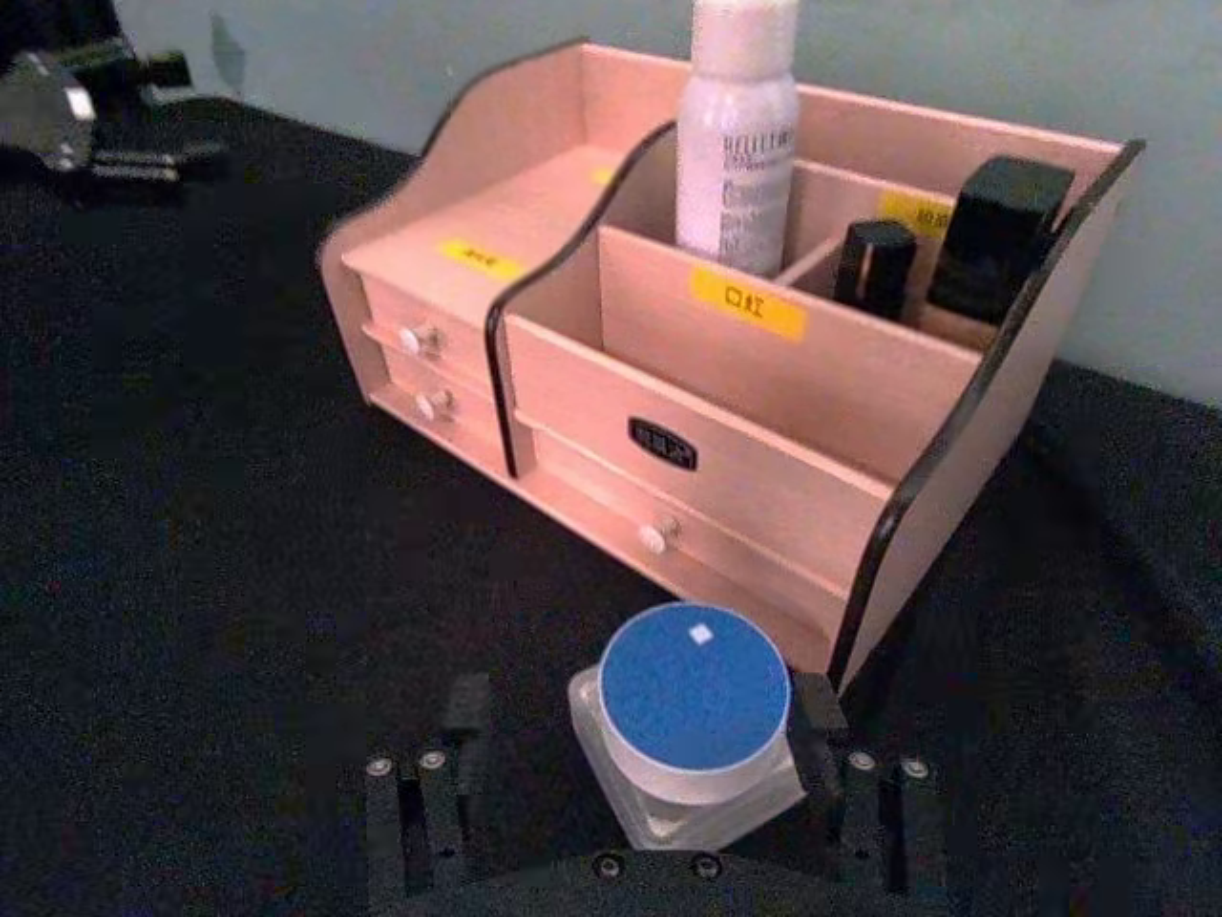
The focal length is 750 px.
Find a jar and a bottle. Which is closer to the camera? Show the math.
Jar: pixel (692, 713), depth ≈ 20.4 cm
Bottle: pixel (743, 134), depth ≈ 26.3 cm
Comparison: 20.4 < 26.3
Answer: jar
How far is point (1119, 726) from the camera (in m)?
0.250
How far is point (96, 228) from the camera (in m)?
0.584
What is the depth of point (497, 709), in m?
0.268
